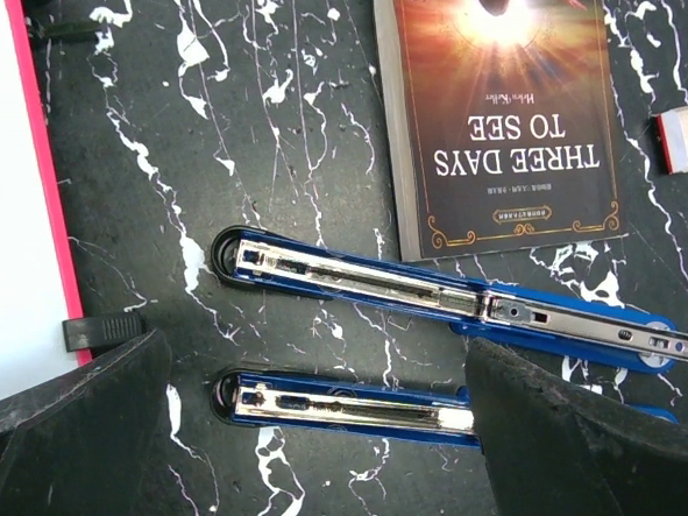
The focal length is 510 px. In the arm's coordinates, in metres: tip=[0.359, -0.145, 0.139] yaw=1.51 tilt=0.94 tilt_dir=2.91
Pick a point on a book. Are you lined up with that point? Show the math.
Book: at (496, 78)
Where the gripper would land, going straight down: (265, 327)
Error right in the picture ≈ 0.127 m
Error up in the picture ≈ 0.139 m
Picture right, in the arm's axes = (cos(yaw), sin(yaw)) = (cos(1.51), sin(1.51)) = (0.061, 0.998)
Picture up, in the arm's axes = (-sin(yaw), cos(yaw)) = (-0.998, 0.061)
Move = error right · picture right + error up · picture up = 0.127 · (0.061, 0.998) + 0.139 · (-0.998, 0.061) = (-0.131, 0.135) m
Goal = tip + move = (0.359, -0.145) + (-0.131, 0.135) = (0.228, -0.010) m
Length of the move = √((-0.131)² + 0.135²) = 0.188 m
Lined up (within 0.02 m)? 0.188 ≥ 0.02, so no
